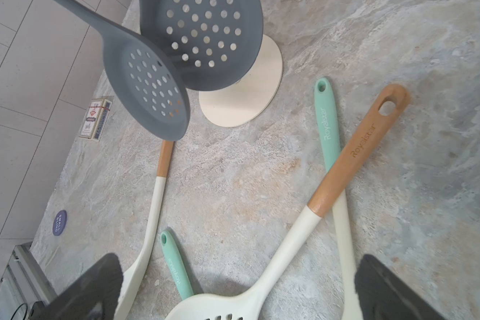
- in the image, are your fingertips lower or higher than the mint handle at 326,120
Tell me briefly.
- The fingertips are lower in the image.
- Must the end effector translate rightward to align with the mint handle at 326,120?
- yes
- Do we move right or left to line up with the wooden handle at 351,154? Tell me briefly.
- That's right.
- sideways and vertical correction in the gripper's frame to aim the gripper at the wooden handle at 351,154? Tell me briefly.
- It's 0.100 meters right and 0.030 meters down.
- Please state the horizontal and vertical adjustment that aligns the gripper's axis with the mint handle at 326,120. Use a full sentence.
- It's 0.094 meters right and 0.025 meters down in the gripper's frame.
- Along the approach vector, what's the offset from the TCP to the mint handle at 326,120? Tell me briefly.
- 0.173 meters more.
